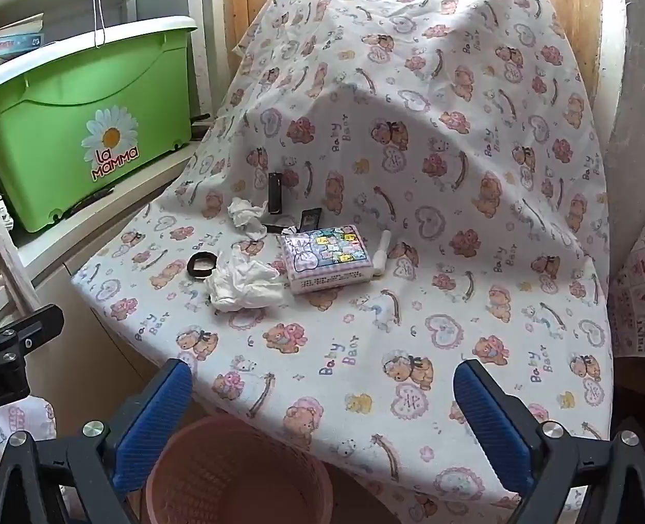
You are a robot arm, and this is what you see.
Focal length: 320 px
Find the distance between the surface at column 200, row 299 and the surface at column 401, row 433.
about 0.204 metres

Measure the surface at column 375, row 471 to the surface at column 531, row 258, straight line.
about 0.258 metres

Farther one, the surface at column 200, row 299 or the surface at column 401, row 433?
the surface at column 200, row 299

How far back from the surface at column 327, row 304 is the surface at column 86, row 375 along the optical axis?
about 0.156 metres

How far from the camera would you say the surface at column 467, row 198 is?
about 0.277 metres

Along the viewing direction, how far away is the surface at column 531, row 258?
about 0.280 metres

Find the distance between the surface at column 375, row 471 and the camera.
about 0.162 metres

